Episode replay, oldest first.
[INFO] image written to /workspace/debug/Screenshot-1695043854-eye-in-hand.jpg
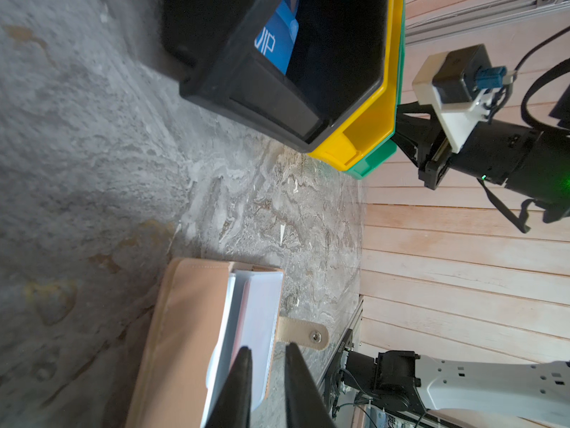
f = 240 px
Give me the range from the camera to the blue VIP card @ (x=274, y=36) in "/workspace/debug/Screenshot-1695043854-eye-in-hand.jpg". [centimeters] 15.2 cm.
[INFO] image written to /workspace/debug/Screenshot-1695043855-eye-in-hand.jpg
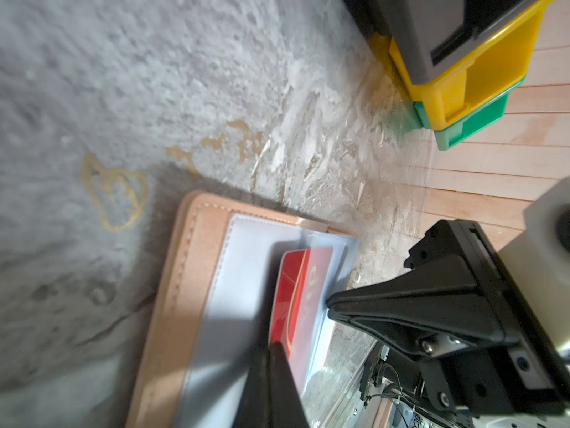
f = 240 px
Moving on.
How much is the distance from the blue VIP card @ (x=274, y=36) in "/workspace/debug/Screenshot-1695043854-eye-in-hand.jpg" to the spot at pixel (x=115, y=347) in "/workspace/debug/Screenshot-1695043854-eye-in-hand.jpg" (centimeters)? 17.7 cm.
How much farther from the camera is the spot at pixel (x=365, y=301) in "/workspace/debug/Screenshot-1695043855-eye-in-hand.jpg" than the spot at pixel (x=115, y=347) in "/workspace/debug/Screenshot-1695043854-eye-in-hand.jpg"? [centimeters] 4.9 cm.
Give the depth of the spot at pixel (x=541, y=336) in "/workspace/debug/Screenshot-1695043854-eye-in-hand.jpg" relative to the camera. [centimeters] 63.1 cm.
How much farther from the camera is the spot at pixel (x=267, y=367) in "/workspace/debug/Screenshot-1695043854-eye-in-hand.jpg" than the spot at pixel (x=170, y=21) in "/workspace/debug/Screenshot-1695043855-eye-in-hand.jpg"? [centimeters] 13.4 cm.
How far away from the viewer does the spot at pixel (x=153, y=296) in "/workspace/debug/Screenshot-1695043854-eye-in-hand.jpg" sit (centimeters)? 10.8 cm.
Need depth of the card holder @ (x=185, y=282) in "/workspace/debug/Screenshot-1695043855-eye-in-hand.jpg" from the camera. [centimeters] 6.6 cm.
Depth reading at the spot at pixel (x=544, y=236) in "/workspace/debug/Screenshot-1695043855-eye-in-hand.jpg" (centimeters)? 11.1 cm.
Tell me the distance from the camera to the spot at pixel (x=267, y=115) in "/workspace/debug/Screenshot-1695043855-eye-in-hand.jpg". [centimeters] 8.9 cm.
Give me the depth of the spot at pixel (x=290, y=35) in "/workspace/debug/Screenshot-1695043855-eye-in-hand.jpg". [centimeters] 9.1 cm.
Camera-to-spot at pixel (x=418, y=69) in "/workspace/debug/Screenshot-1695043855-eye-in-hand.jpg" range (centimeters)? 13.3 cm.
